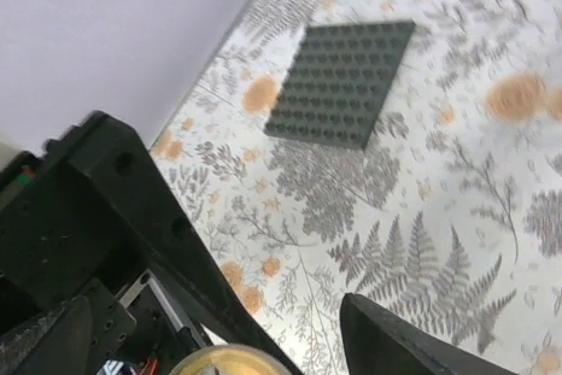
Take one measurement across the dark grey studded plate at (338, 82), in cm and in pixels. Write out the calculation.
Physical span ≈ 12.7 cm
Edges: (313, 142), (362, 24)
Apparent span = √((362 − 313)² + (142 − 24)²) = 128 px
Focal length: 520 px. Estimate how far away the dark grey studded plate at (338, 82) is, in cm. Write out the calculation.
Distance = focal length × physical span / apparent span = 520 × 12.7 / 128 = 51.6 cm
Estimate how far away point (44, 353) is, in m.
0.110
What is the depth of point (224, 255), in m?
0.561
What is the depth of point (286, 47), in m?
0.593
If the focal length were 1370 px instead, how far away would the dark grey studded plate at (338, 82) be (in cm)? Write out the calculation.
Distance = focal length × physical span / apparent span = 1370 × 12.7 / 128 = 135.9 cm
